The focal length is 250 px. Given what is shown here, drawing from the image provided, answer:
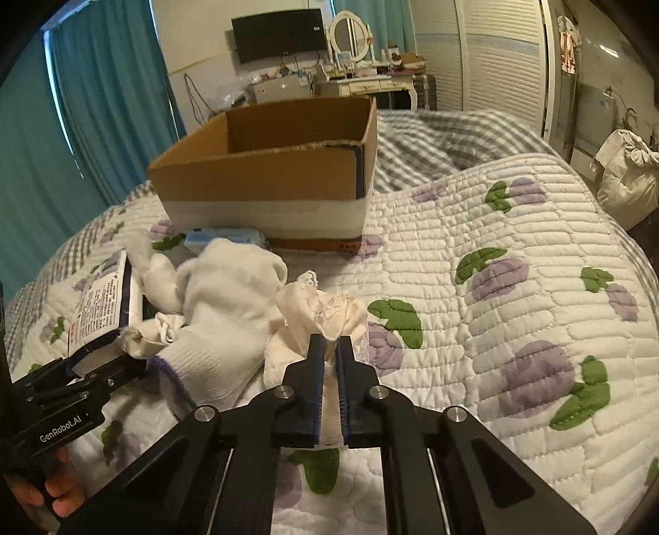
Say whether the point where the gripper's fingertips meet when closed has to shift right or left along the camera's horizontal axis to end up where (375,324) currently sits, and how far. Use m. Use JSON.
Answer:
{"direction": "right", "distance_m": 0.032}

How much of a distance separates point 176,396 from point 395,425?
0.305 ft

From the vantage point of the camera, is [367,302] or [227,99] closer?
[367,302]

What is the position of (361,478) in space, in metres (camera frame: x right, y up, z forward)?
(0.017, -0.106, 0.102)

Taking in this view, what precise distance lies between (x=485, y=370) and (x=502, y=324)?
3.1 cm

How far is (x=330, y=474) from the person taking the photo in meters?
0.104

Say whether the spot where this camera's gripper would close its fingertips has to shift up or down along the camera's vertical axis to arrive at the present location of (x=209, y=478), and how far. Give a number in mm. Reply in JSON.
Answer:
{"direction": "down", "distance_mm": 17}

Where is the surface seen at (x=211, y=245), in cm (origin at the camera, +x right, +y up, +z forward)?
(-8.1, 2.2, 16.3)

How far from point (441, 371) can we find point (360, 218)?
13.9 centimetres

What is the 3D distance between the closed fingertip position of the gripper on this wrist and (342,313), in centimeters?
1.8

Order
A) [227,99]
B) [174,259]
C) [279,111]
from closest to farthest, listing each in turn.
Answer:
1. [174,259]
2. [279,111]
3. [227,99]

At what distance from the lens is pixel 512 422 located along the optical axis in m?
0.089

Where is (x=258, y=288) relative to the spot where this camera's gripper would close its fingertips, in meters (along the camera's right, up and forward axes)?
(-0.046, 0.029, 0.026)

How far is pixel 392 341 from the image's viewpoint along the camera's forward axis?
16.7cm

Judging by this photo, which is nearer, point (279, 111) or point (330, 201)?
point (330, 201)

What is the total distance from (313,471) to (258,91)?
1.831 meters

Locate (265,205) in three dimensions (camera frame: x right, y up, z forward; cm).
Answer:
(-5.4, 6.0, 20.6)

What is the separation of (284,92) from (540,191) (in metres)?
1.755

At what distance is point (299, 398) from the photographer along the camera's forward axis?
78 millimetres

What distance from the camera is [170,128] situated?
146.3cm

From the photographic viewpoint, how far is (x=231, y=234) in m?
0.206

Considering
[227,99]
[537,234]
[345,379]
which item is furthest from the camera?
[227,99]

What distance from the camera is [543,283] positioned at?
5.06 inches

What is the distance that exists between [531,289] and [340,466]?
161 millimetres

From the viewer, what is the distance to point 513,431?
84mm

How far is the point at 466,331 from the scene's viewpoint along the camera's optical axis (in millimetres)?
153
